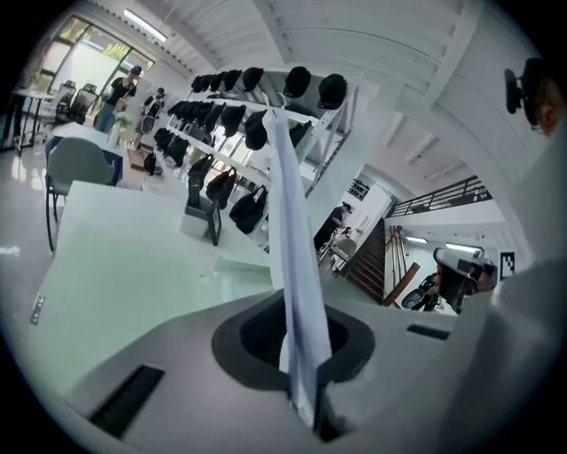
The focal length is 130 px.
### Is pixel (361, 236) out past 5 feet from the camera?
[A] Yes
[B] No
[A] Yes

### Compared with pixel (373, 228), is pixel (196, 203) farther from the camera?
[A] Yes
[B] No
[B] No

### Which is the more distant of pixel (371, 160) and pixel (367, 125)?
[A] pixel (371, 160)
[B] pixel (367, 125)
[A] pixel (371, 160)

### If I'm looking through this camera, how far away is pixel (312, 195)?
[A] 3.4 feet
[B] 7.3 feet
[A] 3.4 feet

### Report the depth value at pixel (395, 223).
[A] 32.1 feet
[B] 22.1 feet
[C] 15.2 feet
[C] 15.2 feet

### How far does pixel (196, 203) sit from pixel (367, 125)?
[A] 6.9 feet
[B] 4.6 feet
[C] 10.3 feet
[B] 4.6 feet

